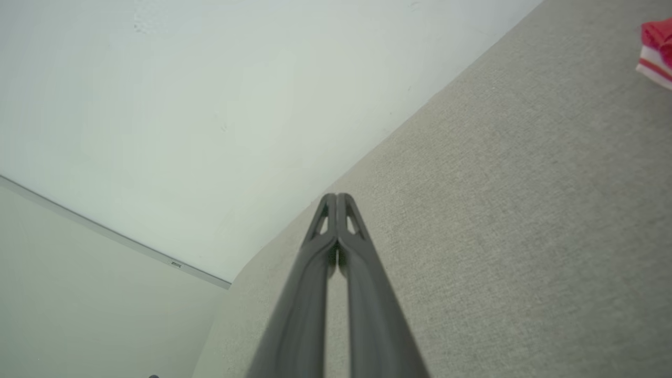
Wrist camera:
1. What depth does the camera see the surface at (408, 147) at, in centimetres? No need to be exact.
37 cm.
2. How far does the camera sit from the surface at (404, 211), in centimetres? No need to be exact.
29 cm.
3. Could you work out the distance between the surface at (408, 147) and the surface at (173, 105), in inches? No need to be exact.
23 in.
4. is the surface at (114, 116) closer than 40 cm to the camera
No.
